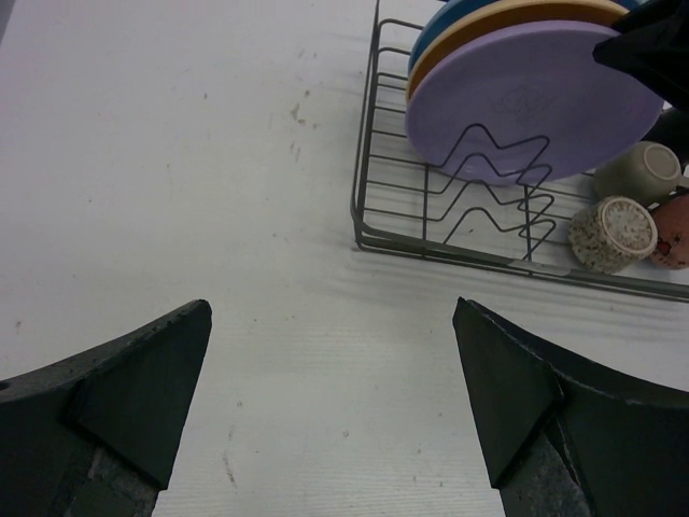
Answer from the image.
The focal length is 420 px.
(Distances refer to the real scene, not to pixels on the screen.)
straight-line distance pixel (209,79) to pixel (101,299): 250 millimeters.
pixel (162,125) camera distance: 417 millimeters.
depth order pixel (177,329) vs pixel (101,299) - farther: Pixel (101,299).
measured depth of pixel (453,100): 343 millimeters.
